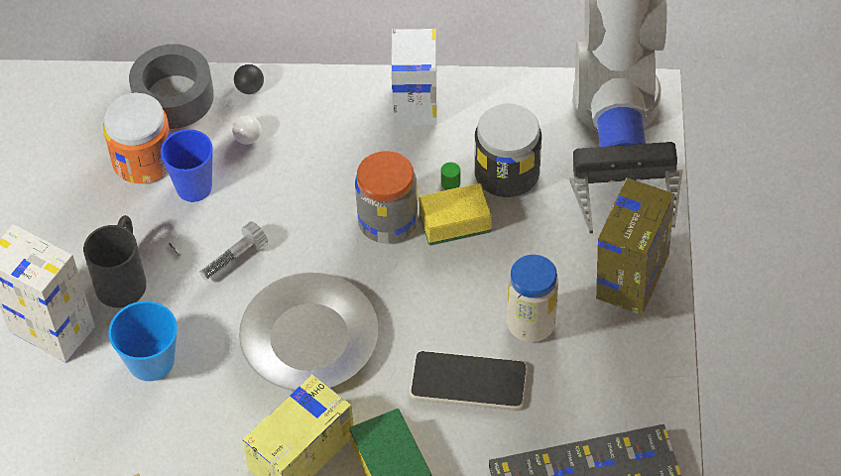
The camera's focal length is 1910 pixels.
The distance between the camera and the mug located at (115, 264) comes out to 2.53 m.
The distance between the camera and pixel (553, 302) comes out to 2.40 m.
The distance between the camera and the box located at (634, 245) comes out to 2.33 m.
